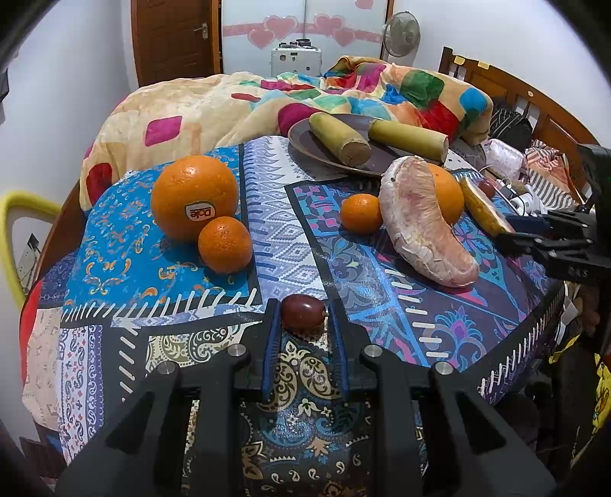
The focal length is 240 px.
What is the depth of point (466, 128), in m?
0.514
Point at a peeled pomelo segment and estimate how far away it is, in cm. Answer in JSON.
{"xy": [423, 239], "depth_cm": 13.8}
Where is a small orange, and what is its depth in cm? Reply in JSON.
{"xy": [223, 242], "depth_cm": 13.3}
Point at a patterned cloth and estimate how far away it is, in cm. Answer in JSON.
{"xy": [312, 440], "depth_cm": 8.1}
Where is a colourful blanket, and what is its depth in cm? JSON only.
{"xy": [166, 121], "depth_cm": 41.1}
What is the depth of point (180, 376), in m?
0.060
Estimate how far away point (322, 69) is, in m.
1.598
